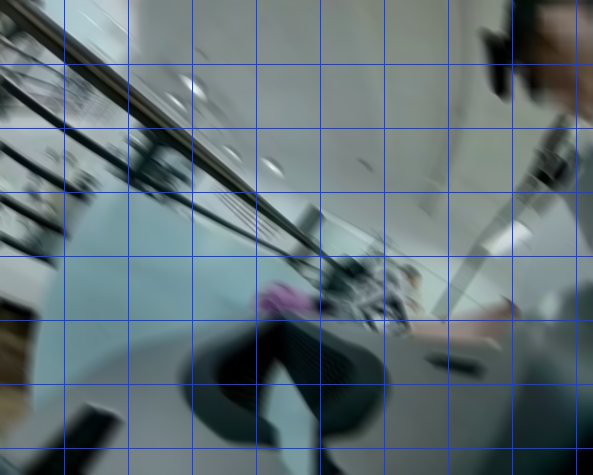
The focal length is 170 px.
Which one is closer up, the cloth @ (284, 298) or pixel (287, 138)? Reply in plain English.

The nearer one is the cloth @ (284, 298).

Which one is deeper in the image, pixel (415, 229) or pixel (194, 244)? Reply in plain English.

Pixel (415, 229), I'd say.

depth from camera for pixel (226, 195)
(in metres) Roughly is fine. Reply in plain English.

Looks like 7.1 metres.

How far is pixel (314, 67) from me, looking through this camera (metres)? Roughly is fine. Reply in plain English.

Somewhere near 2.2 metres.

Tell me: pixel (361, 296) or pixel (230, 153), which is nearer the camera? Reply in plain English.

The nearer one is pixel (361, 296).

